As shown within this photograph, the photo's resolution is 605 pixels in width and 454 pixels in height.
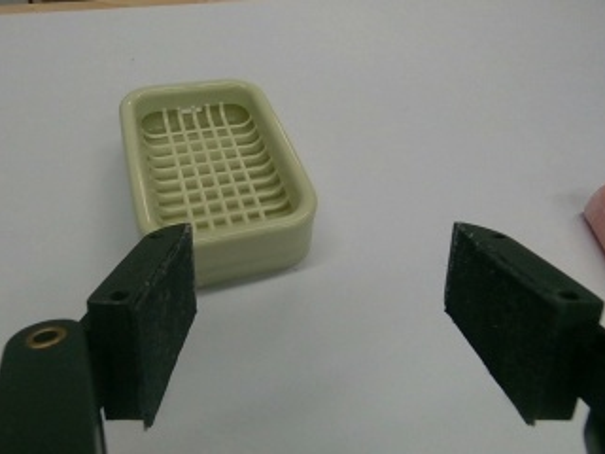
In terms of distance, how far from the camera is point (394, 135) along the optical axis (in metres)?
0.295

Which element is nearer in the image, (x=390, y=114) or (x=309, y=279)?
(x=309, y=279)

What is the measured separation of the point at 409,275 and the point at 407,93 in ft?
0.576

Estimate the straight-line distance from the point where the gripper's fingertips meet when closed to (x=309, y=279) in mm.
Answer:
97

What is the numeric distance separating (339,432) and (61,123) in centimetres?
24.3

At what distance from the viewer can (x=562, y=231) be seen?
25.6 cm

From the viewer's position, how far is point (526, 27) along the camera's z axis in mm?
447

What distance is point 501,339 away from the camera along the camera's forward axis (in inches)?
3.32

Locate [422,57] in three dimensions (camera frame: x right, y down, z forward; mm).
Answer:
(107, -152, 373)

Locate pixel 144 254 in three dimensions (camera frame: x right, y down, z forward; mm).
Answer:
(-33, 6, 84)

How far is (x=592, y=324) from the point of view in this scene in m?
0.070

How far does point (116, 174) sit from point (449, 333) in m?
0.200

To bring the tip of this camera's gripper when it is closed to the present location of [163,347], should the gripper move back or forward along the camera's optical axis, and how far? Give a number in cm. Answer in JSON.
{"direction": "back", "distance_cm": 3.5}

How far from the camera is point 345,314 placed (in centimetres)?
19.9

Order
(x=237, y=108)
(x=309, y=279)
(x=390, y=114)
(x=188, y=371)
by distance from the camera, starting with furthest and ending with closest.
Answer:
(x=390, y=114) > (x=237, y=108) > (x=309, y=279) > (x=188, y=371)

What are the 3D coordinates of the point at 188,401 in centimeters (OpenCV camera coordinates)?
(-4.6, 7.1, 16.3)

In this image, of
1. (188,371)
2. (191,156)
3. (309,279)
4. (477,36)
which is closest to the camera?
(188,371)

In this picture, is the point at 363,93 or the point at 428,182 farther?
the point at 363,93

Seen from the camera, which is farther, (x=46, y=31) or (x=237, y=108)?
(x=46, y=31)

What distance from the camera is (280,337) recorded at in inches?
7.35

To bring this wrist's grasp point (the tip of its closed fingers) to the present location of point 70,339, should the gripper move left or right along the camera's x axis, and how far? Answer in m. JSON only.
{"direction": "left", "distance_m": 0.040}

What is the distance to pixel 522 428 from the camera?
0.177 metres

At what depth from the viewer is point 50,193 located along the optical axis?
0.218m

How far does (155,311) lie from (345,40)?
1.177ft

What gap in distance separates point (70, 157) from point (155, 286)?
204 mm

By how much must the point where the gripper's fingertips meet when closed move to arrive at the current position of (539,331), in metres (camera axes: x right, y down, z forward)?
(0.039, 0.011, -0.040)
